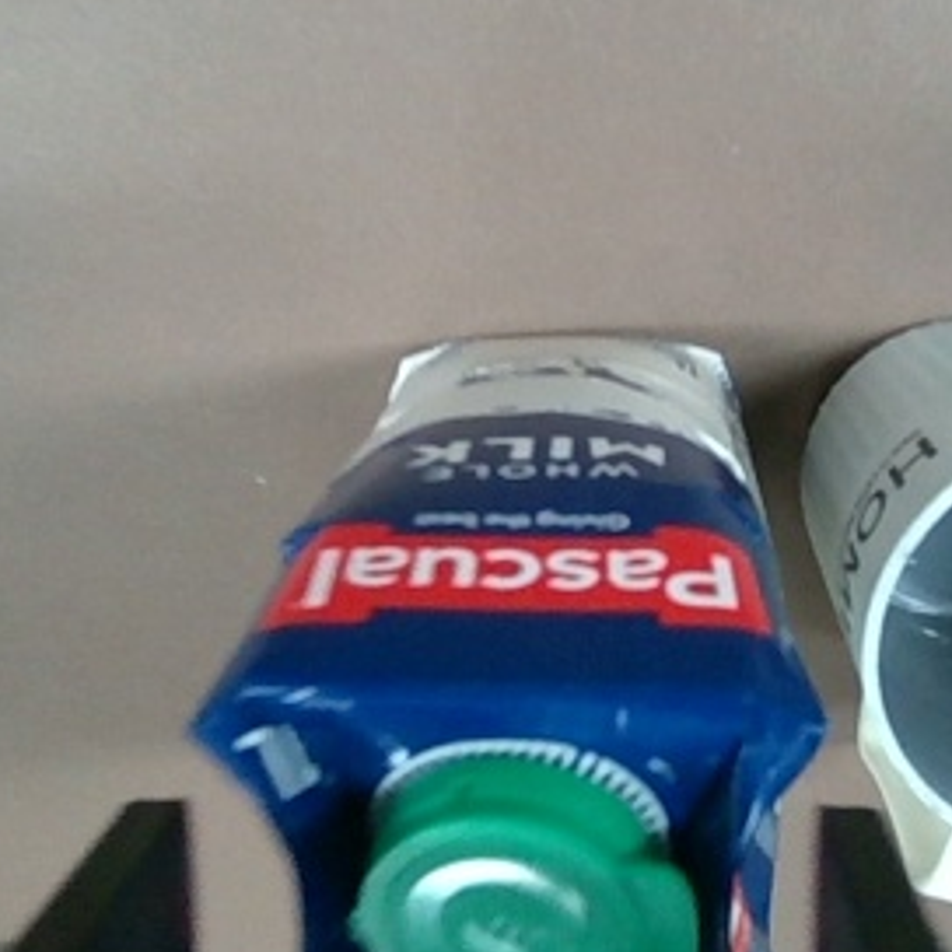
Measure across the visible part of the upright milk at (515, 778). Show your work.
Physical size ≈ 5.6 cm
Edges: (236, 778), (796, 778)
Apparent size = 796 − 236 = 560 px
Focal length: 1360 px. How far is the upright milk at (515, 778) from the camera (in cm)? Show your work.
Depth = focal length × physical size / apparent size = 1360 × 5.6 / 560 = 13.6 cm
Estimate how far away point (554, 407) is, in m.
0.213
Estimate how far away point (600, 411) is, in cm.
21.3
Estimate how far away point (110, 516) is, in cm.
32.7
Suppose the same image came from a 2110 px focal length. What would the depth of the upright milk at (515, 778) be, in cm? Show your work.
Depth = focal length × physical size / apparent size = 2110 × 5.6 / 560 = 21.1 cm
